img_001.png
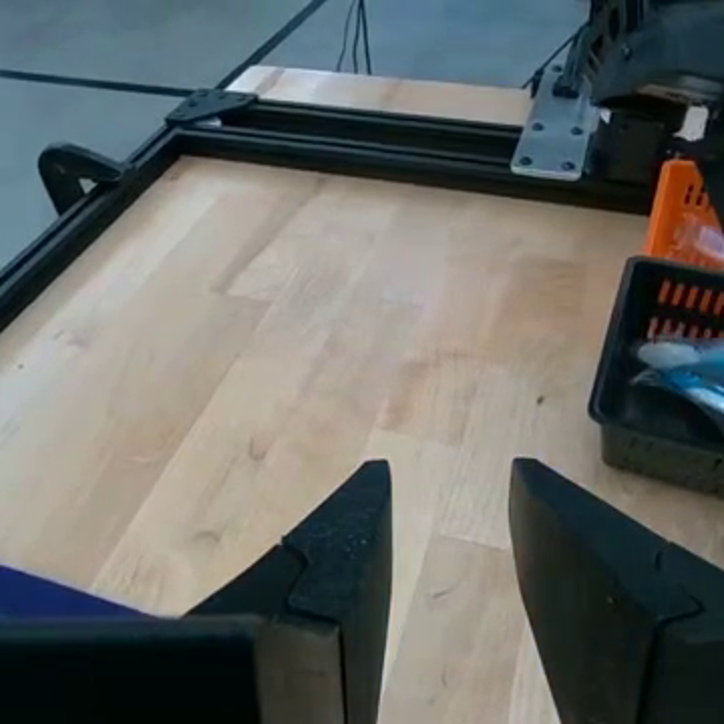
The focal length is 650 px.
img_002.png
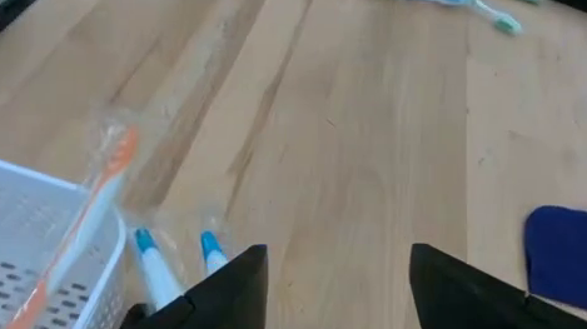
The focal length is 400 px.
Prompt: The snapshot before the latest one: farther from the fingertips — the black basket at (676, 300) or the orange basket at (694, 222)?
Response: the orange basket

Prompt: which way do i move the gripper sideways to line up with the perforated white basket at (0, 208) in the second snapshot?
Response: left

